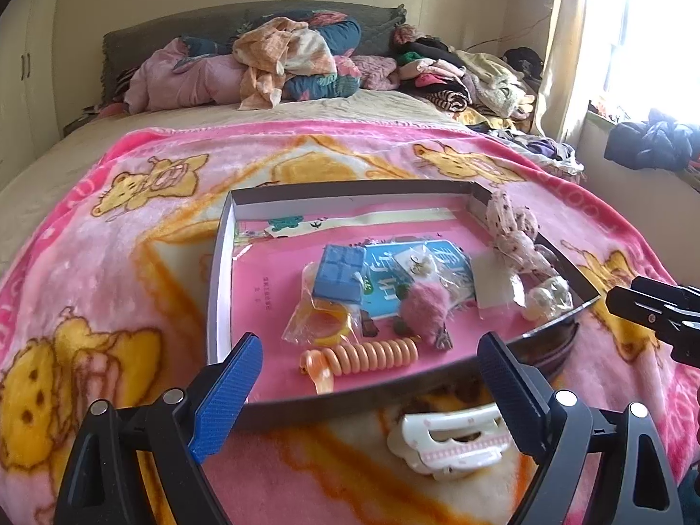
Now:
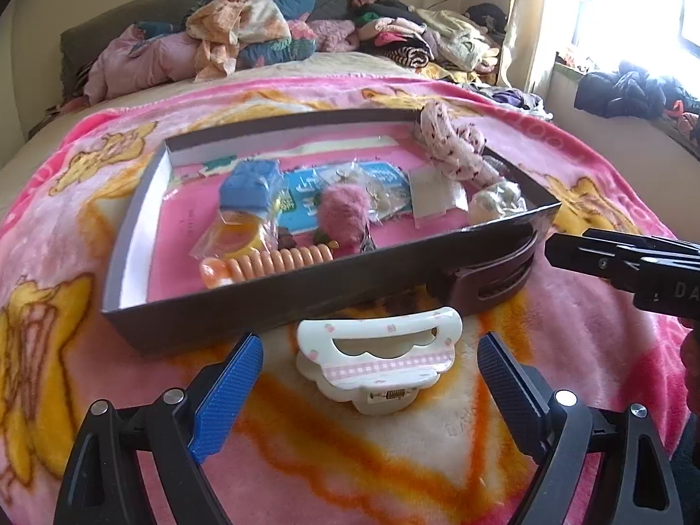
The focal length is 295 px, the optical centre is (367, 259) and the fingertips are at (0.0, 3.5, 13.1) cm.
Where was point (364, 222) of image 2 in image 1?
[443, 319]
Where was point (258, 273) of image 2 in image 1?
[354, 367]
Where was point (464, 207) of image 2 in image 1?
[522, 302]
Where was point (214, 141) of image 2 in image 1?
[280, 200]
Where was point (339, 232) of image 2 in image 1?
[422, 328]
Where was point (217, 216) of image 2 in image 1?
[306, 299]
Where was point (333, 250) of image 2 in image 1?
[417, 344]
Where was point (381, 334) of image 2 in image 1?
[463, 425]
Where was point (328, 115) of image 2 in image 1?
[393, 184]
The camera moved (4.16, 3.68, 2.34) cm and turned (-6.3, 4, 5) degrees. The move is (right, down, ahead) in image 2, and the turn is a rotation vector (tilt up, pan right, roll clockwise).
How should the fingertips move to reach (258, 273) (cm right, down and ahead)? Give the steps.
Match in image 1: (354, 367)
Lens distortion: small
Corrected for the turn = (354, 367) rotated by (6.3, -4, -5) degrees = (342, 333)
Parallax in x = 342 - 258 = 84 px
Pixels from centre = 342 - 367 = -25 px
Depth = (focal length * move right - pixels from centre * move ahead) / parallax = (295 * 4.16 - (-25) * 2.34) / 84 = (1227.2 - (-58.5)) / 84 = 1285.7 / 84 = 15.3 cm
Right of the camera ~ -6.0 cm
Down from the camera ~ 0.8 cm
From the fingertips = (right, down, depth) - fingertips = (-6.0, 0.8, 15.3) - (0.0, 3.5, 13.1) = (-6.0, -2.7, 2.2) cm
Would closing now pinch that exact spot? no
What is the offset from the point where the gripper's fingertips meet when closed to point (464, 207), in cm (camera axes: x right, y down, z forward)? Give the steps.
Match in image 1: (522, 302)
Lens distortion: too large to triangulate
Depth ~ 20.7 cm
Right of the camera ~ 7.2 cm
Down from the camera ~ -3.8 cm
From the fingertips = (right, down, depth) - fingertips = (7.2, -3.8, 20.7) - (0.0, 3.5, 13.1) = (7.2, -7.3, 7.6) cm
Would closing now pinch that exact spot? no
